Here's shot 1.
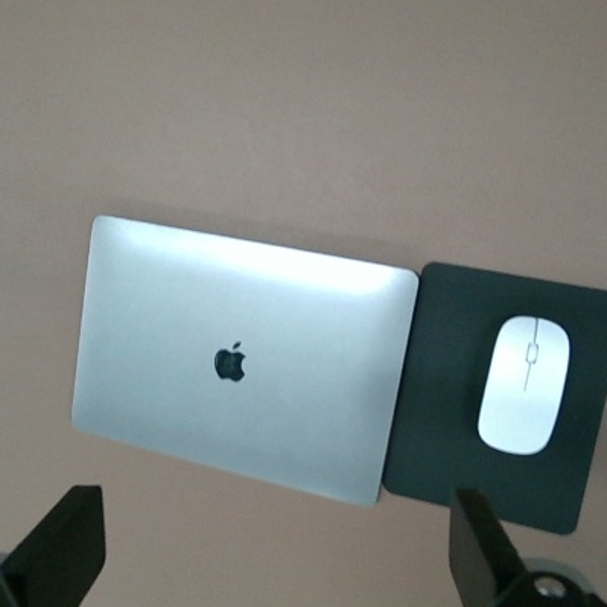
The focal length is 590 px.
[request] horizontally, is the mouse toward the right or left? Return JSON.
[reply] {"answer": "right"}
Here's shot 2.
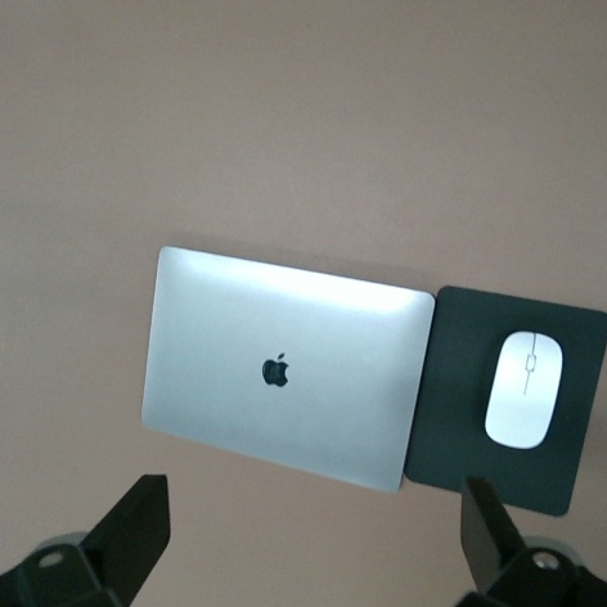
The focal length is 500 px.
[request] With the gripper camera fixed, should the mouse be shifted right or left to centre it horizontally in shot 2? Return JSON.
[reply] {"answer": "left"}
